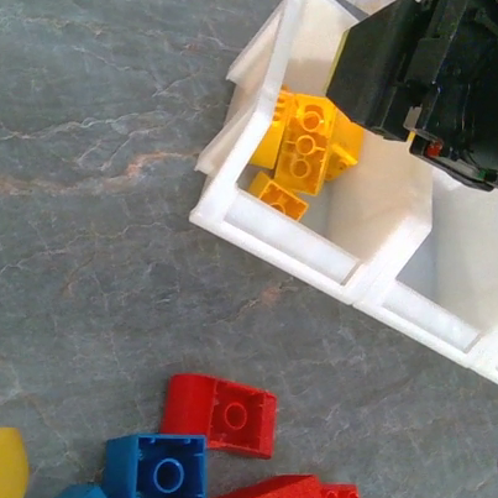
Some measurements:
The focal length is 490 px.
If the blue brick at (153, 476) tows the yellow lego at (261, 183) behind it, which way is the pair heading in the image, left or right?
Left
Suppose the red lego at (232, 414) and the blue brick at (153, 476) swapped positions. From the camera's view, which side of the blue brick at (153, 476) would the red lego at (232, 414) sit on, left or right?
Left
